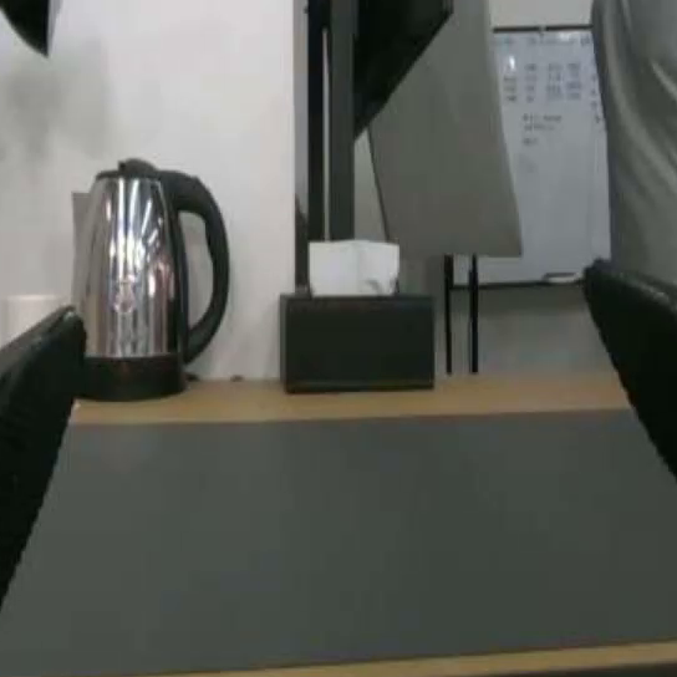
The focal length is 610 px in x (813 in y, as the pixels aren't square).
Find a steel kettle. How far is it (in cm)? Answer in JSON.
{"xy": [132, 263], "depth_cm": 74.9}
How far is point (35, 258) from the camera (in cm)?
89.2
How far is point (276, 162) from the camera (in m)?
0.90
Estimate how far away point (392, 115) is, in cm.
191.9
